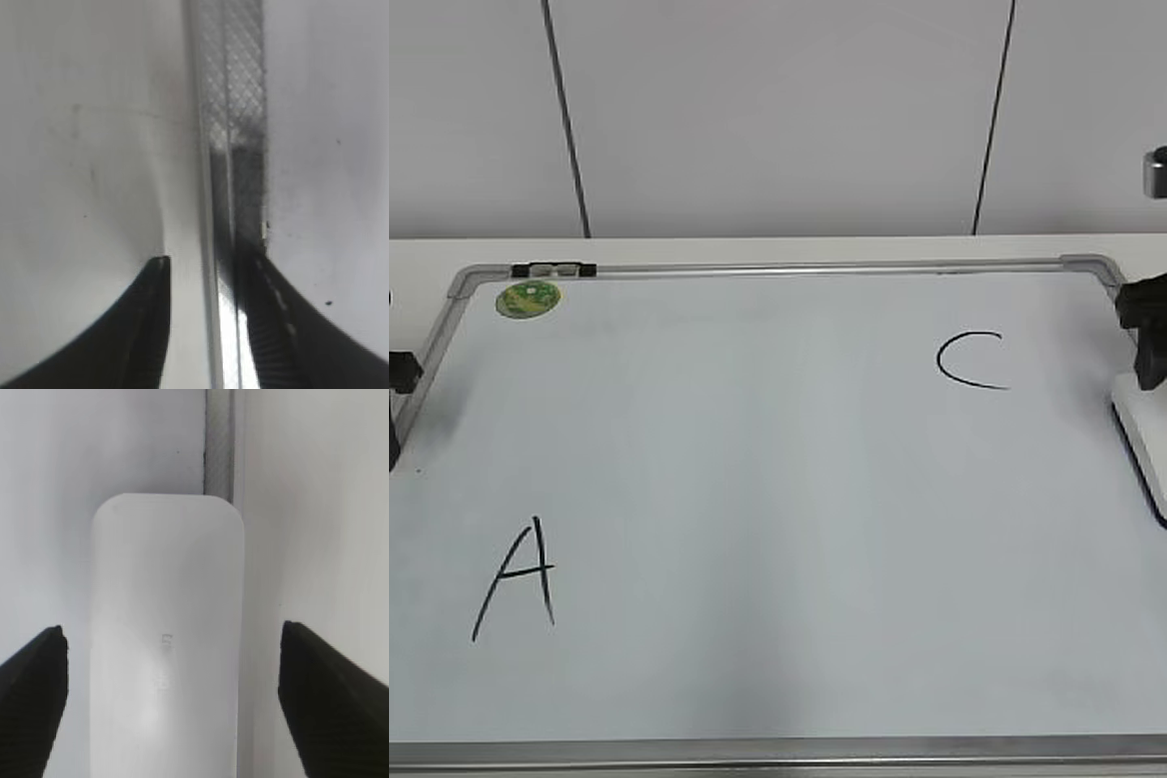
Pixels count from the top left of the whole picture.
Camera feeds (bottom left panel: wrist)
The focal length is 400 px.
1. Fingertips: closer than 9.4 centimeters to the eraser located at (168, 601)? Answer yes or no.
yes
